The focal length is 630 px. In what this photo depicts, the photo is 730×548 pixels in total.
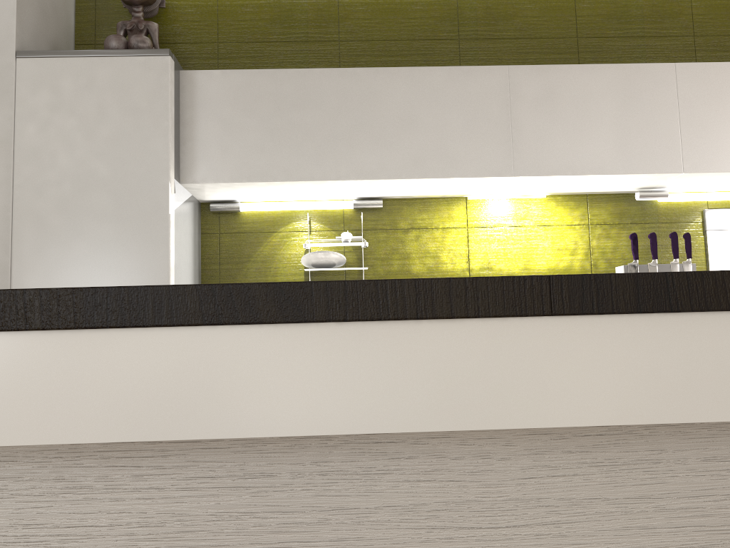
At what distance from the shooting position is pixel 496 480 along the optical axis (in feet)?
3.28

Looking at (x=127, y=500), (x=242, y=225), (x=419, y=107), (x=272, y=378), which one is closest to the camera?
(x=272, y=378)

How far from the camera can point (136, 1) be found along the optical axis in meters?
2.52

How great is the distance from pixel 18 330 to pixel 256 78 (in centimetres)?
176

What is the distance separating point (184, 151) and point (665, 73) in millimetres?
1842

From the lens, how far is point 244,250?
8.66ft

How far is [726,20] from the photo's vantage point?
280 centimetres

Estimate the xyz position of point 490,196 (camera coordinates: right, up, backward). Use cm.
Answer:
(53, 33, -269)

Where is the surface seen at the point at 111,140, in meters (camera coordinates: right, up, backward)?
(-0.88, 0.46, -2.19)

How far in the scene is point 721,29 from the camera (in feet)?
9.16

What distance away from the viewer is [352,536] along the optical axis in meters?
0.98

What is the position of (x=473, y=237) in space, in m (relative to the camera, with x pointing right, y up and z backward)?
(0.46, 0.16, -2.67)

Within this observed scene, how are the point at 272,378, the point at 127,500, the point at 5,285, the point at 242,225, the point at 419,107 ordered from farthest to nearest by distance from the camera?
the point at 242,225 → the point at 419,107 → the point at 5,285 → the point at 127,500 → the point at 272,378

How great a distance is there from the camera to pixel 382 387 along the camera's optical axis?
81cm

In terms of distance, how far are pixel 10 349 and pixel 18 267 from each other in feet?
5.03

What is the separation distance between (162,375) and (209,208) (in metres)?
1.93

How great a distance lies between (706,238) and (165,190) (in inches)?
86.8

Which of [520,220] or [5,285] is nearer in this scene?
[5,285]

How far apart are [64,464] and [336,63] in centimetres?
214

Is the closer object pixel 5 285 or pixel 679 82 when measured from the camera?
pixel 5 285

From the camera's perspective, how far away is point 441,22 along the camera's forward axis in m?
2.76

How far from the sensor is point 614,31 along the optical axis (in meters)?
2.78
